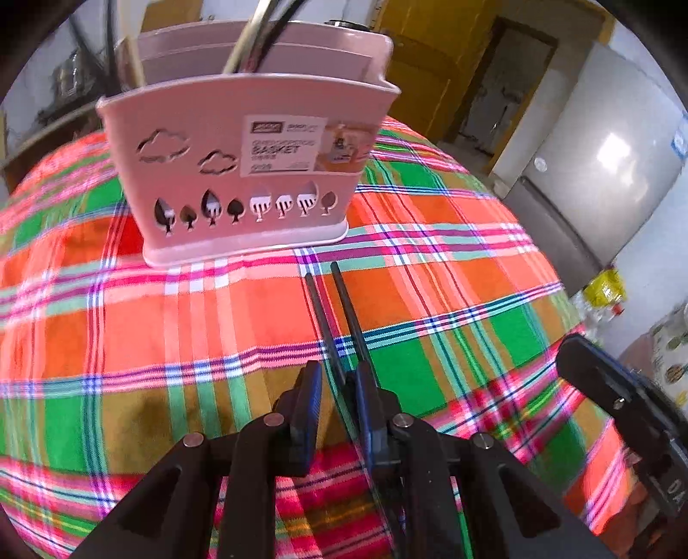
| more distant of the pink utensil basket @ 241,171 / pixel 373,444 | The pink utensil basket @ 241,171. |
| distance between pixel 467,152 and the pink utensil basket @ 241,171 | 349.9 centimeters. |
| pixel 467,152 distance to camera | 263.8 centimeters. |
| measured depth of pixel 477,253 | 20.5 centimeters. |
